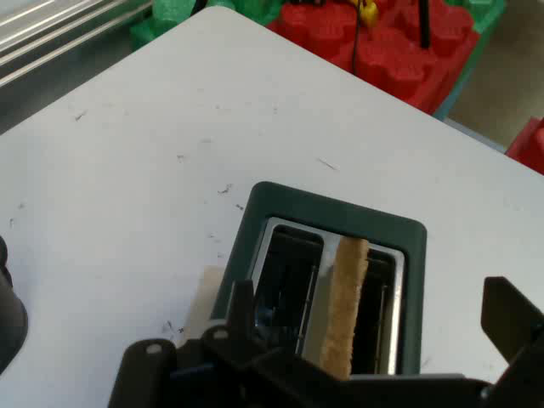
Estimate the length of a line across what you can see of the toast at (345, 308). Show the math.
True size ~ 1.4 cm
Edge pixels: (328, 305), (357, 310)
Apparent size = sqrt((357 - 328)**2 + (310 - 305)**2) = 29 px
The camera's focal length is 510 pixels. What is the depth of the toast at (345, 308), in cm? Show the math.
Depth = focal length * true size / apparent size = 510 * 1.4 / 29 = 24.6 cm
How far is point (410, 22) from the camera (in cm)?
80.9
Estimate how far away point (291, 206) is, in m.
0.340
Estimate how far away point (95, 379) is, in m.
0.416
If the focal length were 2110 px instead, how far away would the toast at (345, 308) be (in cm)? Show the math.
Depth = focal length * true size / apparent size = 2110 * 1.4 / 29 = 101.9 cm
